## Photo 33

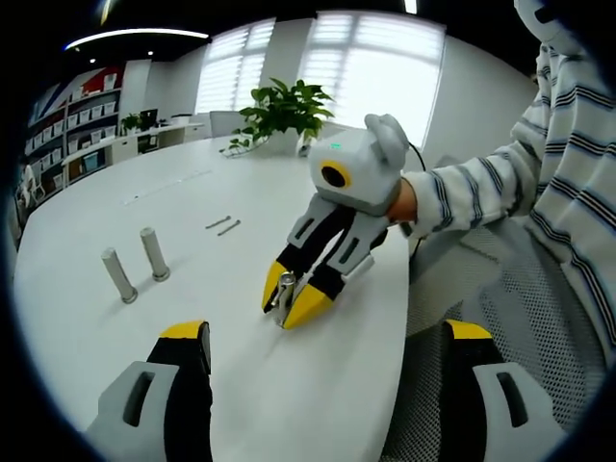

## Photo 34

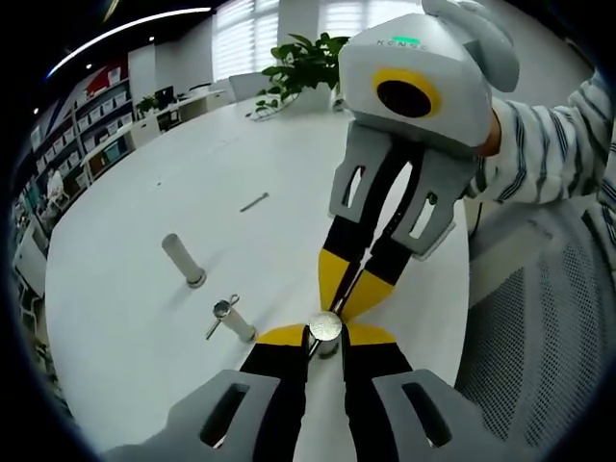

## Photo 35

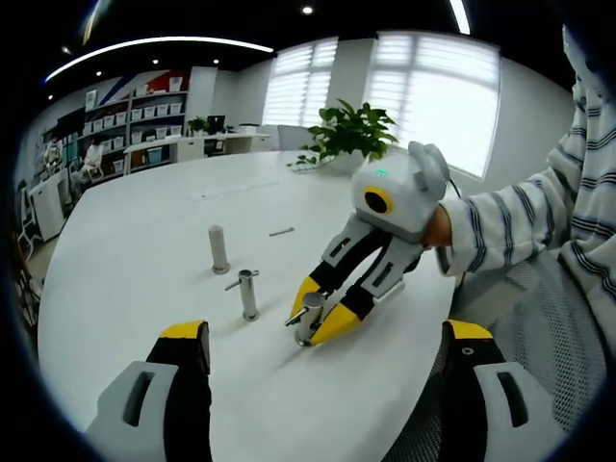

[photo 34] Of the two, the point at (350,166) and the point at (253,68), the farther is the point at (253,68).
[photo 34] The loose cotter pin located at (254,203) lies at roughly 0.29 metres from the camera.
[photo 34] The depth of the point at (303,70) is 0.58 metres.
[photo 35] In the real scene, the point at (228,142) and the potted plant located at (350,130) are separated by 3.49 metres, point to point.
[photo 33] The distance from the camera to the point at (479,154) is 1.71 metres.
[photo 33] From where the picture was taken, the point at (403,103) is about 1.88 metres away.
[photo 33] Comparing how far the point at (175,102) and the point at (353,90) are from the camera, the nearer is the point at (353,90).
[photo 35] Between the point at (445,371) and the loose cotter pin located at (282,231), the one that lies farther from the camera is the loose cotter pin located at (282,231).
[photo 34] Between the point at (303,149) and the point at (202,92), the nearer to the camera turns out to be the point at (303,149).
